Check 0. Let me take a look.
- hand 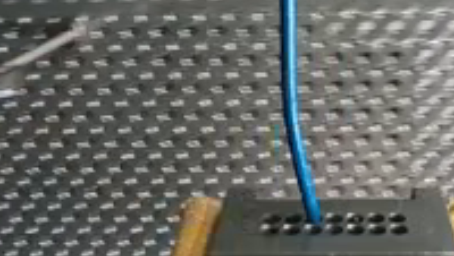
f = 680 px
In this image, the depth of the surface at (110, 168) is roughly 51.5 centimetres.
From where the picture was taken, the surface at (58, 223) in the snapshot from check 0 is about 53.9 centimetres away.
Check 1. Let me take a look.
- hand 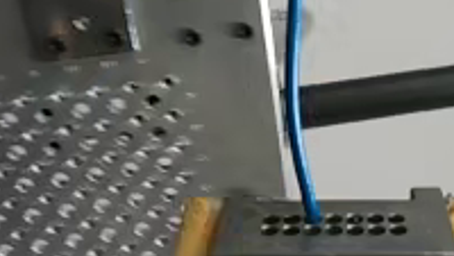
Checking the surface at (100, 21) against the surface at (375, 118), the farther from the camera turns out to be the surface at (375, 118).
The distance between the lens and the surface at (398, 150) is 45.5 centimetres.
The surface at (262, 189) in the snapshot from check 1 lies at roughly 42.3 centimetres from the camera.
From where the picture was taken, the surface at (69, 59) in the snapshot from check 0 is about 47.7 centimetres away.
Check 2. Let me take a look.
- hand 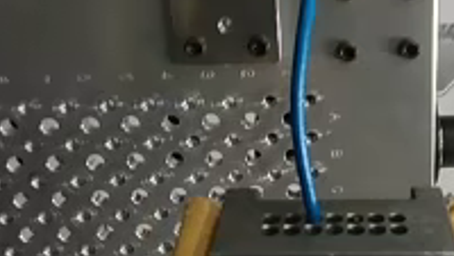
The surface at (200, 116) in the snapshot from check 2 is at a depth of 33.8 centimetres.
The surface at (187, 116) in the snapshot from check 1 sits 40.8 centimetres from the camera.
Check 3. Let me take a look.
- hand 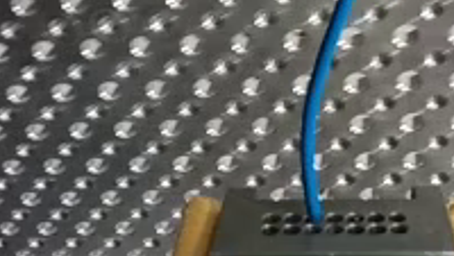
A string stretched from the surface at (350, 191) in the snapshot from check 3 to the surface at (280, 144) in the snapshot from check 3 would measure 3.7 centimetres.
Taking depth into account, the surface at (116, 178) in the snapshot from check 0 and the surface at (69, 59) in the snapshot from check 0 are 9.4 centimetres apart.
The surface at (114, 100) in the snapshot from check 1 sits 40.5 centimetres from the camera.
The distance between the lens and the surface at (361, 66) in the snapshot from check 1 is 44.1 centimetres.
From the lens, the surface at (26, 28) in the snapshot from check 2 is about 33.5 centimetres away.
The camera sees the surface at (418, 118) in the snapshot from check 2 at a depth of 32.3 centimetres.
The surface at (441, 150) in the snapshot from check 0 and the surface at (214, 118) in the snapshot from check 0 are 16.1 centimetres apart.
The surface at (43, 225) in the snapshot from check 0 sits 54.1 centimetres from the camera.
